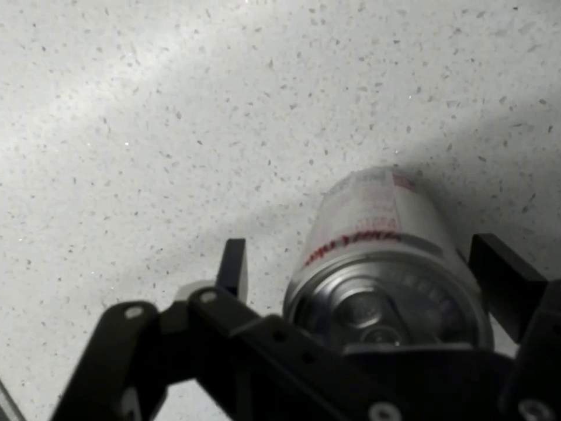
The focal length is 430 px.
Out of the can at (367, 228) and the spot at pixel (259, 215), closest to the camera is the can at (367, 228).
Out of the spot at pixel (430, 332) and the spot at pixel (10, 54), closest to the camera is the spot at pixel (430, 332).
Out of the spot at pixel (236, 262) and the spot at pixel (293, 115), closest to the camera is the spot at pixel (236, 262).
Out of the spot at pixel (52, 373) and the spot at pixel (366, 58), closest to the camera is the spot at pixel (366, 58).
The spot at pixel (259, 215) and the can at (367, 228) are 9.4 centimeters apart.
